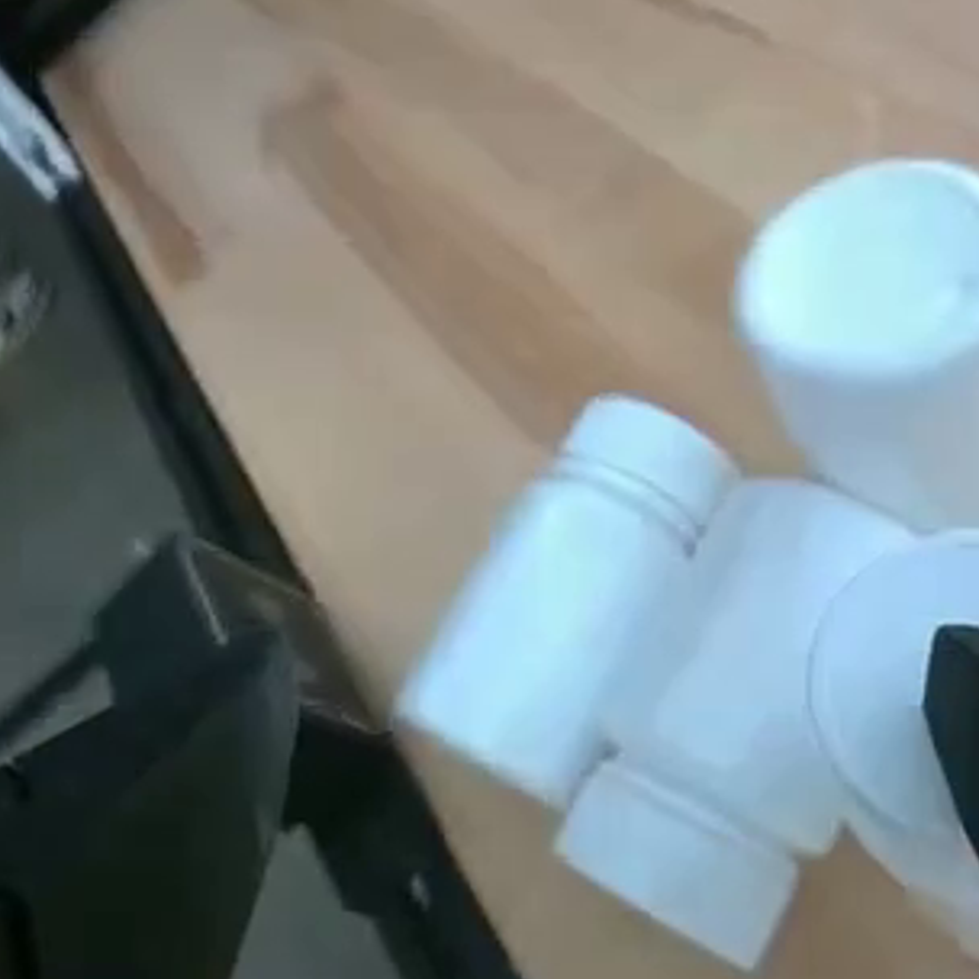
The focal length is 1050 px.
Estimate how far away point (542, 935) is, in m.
0.195
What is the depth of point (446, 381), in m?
0.275
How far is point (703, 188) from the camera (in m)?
0.267
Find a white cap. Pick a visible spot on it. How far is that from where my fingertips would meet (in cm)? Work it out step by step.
Where the fingertips would meet: at (637, 690), depth ≈ 10.9 cm
White cap: at (652, 845), depth ≈ 15.9 cm
Ahead = object depth - fingertip depth = 15.9 - 10.9 = 5.0 cm
Right of the fingertips ≈ 0.7 cm
Down from the fingertips ≈ 3.2 cm
Distance = √(ahead² + right² + down²) = √(5.0² + 0.7² + 3.2²) = 6.0 cm
